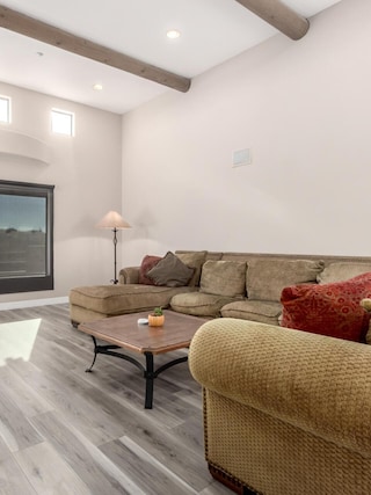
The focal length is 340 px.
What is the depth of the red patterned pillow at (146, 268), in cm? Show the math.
Edges: (153, 255), (143, 284)
Physical span: about 38.6 cm
Span in pixels = sqrt((153 - 143)^2 + (284 - 255)^2) = 31 px
Distance = focal length * physical span / span in pixels = 340 * 38.6 / 31 = 423.4 cm
